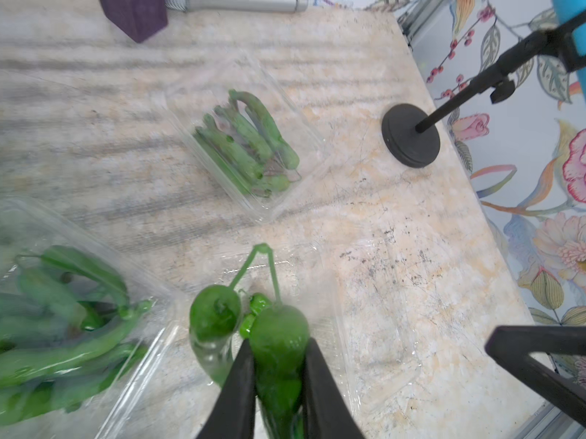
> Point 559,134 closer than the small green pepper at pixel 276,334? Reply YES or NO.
NO
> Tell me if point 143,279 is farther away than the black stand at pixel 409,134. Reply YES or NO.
NO
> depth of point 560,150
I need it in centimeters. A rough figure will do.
Roughly 41 centimeters
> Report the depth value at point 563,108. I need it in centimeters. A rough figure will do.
Roughly 40 centimeters
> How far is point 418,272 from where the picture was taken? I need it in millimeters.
Roughly 372 millimeters
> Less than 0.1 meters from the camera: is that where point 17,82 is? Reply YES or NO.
NO
